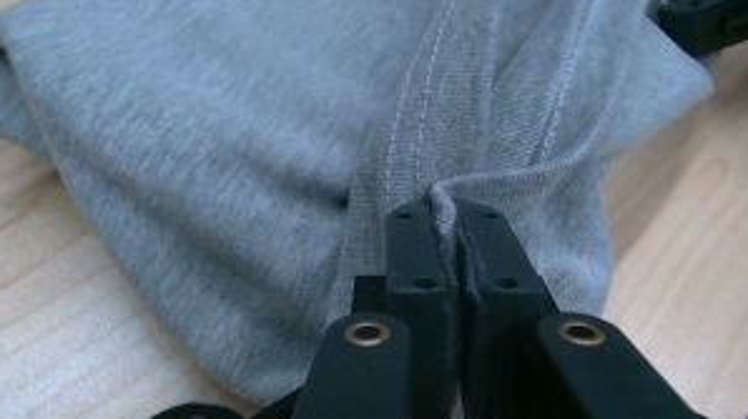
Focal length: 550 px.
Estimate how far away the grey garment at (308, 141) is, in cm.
17.2
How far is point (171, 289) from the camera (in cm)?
11.8
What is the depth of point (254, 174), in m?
0.137
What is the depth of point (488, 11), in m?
0.155
